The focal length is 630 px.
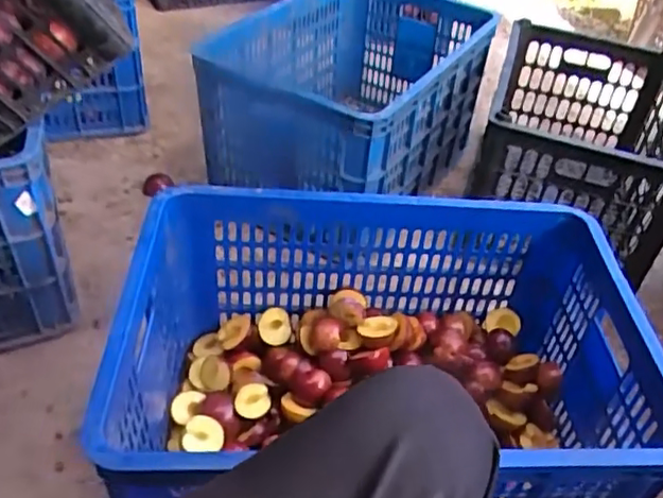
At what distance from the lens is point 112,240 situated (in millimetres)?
1161

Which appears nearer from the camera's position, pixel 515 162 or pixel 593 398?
pixel 593 398

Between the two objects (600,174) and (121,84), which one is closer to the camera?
(600,174)

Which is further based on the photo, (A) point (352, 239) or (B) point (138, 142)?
(B) point (138, 142)

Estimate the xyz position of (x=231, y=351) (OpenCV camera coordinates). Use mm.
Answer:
(-134, 140, 873)

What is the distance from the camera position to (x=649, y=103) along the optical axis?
1302 mm

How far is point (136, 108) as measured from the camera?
4.467 feet

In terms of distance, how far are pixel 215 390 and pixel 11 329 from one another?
329mm

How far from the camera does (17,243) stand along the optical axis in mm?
865

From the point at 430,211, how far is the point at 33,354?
0.61m

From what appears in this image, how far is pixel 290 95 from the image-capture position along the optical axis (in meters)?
0.97

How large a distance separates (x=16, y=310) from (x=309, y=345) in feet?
1.38

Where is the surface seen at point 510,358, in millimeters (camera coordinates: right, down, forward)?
(244, 149, 845)

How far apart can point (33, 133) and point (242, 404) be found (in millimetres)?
439

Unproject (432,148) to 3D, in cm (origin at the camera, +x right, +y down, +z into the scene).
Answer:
(19.4, -19.2, 120.4)

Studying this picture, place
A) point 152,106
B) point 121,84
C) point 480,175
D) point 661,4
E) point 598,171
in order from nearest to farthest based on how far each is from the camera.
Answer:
point 598,171 < point 480,175 < point 121,84 < point 152,106 < point 661,4

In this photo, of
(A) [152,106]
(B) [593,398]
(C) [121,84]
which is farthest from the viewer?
(A) [152,106]

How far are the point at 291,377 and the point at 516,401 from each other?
11.70 inches

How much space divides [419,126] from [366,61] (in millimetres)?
500

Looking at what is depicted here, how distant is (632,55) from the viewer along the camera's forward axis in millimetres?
1275

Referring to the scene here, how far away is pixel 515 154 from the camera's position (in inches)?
40.15

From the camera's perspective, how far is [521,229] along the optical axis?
31.65 inches

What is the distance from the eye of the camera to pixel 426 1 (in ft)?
4.30
